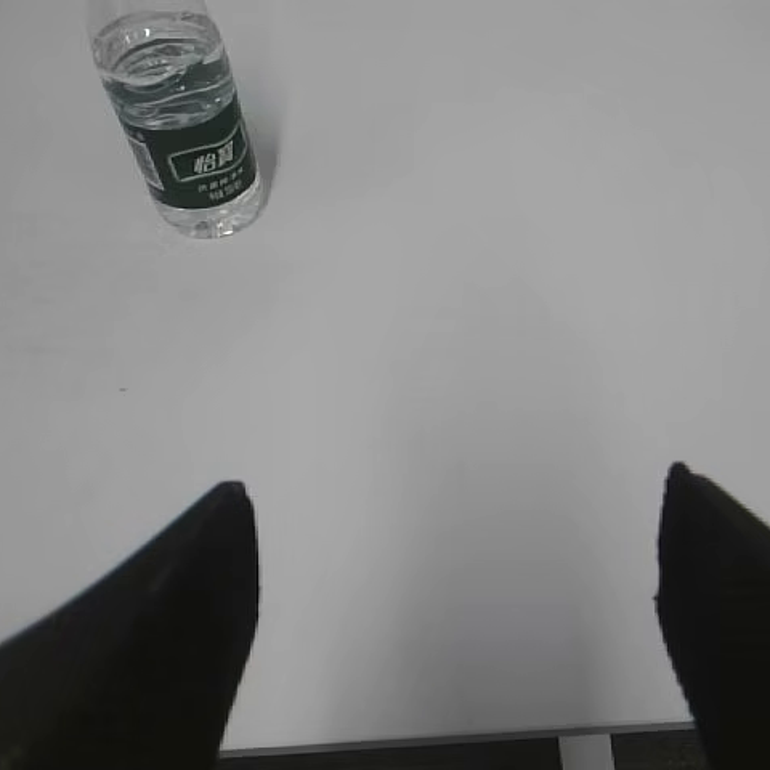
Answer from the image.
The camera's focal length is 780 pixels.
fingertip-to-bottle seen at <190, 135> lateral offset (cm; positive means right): -13
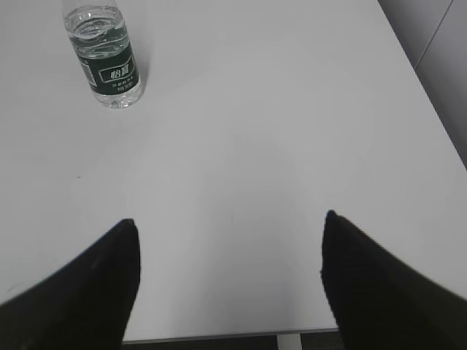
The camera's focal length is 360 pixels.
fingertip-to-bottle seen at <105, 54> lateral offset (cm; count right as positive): -13
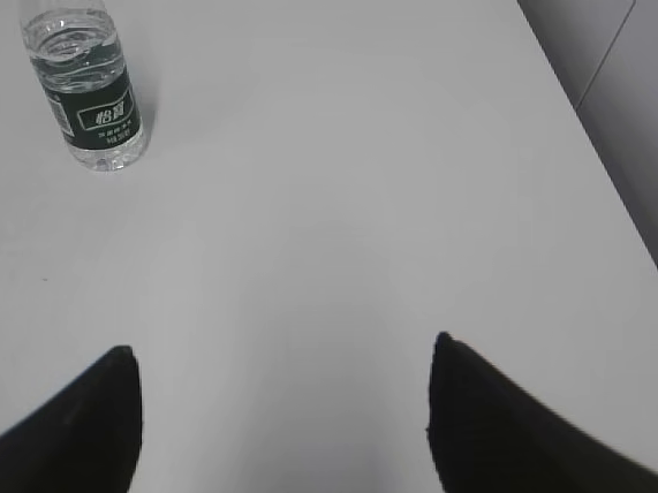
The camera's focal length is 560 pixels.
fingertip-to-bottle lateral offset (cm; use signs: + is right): -13
